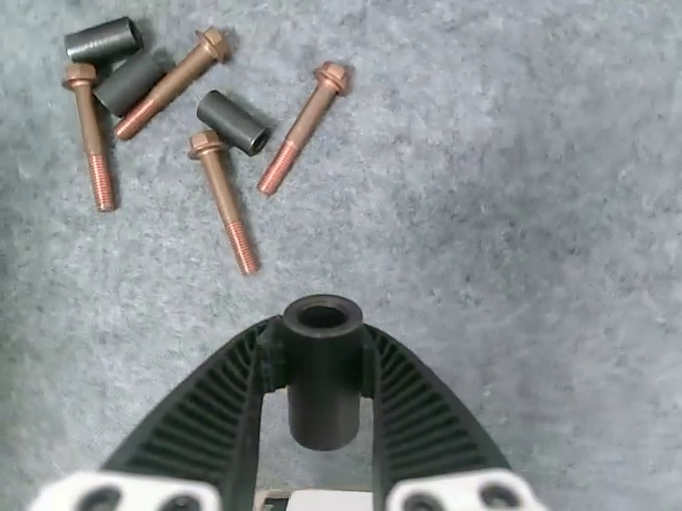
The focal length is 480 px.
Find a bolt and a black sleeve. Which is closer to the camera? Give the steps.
Bolt: pixel (304, 127), depth ≈ 24.9 cm
Black sleeve: pixel (322, 373), depth ≈ 11.6 cm
Depths: 11.6 < 24.9
Closer: black sleeve
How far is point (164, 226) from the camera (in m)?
0.26
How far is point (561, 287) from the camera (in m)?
0.26
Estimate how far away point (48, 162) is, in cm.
25.6
